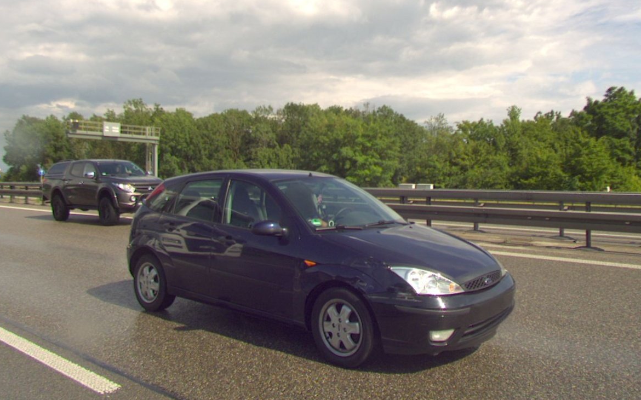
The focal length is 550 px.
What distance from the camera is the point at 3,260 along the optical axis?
9497 mm

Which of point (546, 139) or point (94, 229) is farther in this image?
point (546, 139)

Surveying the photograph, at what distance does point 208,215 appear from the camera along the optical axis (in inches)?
224

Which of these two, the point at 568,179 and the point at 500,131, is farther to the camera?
the point at 500,131

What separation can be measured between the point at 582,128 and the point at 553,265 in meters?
51.9

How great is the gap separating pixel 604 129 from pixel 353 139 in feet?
83.4

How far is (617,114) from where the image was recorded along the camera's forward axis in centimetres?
5239

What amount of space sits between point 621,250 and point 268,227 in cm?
803

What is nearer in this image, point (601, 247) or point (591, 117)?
point (601, 247)

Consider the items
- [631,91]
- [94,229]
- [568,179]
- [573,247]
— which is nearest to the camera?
[573,247]

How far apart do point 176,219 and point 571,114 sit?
198ft

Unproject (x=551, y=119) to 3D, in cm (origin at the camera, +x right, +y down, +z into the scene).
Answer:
(2558, -881, 6028)

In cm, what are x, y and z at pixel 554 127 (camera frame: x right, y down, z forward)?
(2479, -750, 5776)

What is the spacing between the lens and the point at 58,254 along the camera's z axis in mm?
10087

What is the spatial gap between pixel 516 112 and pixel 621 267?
57.8m

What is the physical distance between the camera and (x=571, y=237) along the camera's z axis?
11.7 meters

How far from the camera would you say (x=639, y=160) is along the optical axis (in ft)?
170

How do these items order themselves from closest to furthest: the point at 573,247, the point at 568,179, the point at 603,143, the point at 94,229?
the point at 573,247, the point at 94,229, the point at 568,179, the point at 603,143

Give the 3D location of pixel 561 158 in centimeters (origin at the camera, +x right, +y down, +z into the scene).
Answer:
(2145, -362, 4874)

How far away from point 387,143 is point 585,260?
149ft

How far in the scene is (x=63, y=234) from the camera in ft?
43.9

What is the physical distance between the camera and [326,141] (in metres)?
52.3

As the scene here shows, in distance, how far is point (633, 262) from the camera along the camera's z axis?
846 centimetres
